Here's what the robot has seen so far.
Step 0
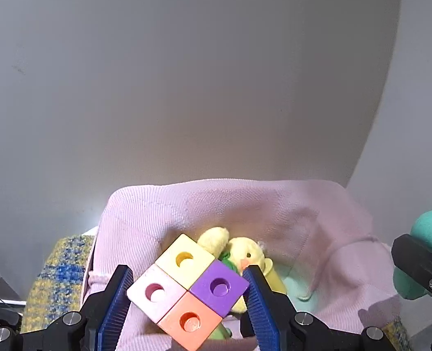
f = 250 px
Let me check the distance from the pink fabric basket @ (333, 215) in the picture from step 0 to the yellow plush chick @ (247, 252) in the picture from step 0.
roughly 11.1 centimeters
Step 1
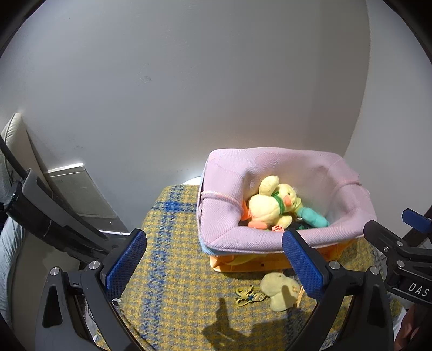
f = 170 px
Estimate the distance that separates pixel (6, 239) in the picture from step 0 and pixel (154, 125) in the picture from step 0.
roughly 42.8 centimeters
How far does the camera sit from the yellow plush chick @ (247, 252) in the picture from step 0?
roughly 28.4 centimeters
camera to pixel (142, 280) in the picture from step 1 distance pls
roughly 25.5 centimeters
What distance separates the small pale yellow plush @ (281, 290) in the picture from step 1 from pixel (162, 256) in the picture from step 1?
roughly 23.2 centimeters
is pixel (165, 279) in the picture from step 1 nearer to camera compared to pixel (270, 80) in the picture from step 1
yes
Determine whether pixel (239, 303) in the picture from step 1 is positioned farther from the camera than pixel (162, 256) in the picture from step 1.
no
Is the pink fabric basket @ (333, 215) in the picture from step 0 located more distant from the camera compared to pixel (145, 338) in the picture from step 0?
yes
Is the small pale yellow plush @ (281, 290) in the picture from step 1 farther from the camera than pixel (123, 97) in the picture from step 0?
no
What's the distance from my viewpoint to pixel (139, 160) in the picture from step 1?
roughly 44.0 centimeters
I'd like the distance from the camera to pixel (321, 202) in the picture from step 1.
roughly 29.6 centimeters
